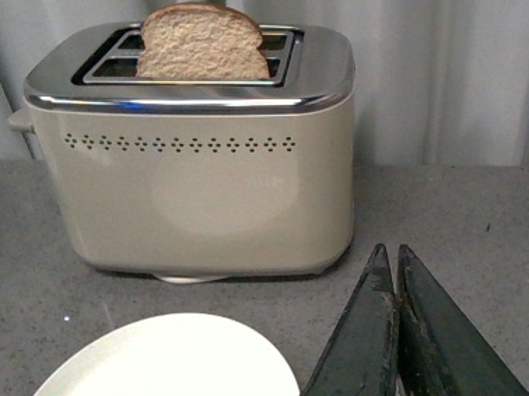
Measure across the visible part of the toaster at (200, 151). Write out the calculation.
Actual size ≈ 23.7 cm
Edges: (42, 150), (351, 153)
Size in the image = √((351 - 42)² + (153 - 150)²) = 309 px
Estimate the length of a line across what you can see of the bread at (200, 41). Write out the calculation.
Actual size ≈ 9.2 cm
Edges: (143, 41), (262, 41)
Size in the image = 262 - 143 = 119 px
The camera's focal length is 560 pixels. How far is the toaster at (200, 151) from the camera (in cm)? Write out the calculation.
Distance = focal length × actual size / size in the image = 560 × 23.7 / 309 = 43.0 cm
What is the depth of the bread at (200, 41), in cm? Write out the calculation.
Distance = focal length × actual size / size in the image = 560 × 9.2 / 119 = 43.3 cm
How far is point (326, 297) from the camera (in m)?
0.470
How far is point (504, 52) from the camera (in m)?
0.586
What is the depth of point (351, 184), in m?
0.471
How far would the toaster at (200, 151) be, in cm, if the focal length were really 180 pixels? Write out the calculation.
Distance = focal length × actual size / size in the image = 180 × 23.7 / 309 = 13.8 cm
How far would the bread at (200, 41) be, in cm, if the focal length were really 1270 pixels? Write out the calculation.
Distance = focal length × actual size / size in the image = 1270 × 9.2 / 119 = 98.2 cm
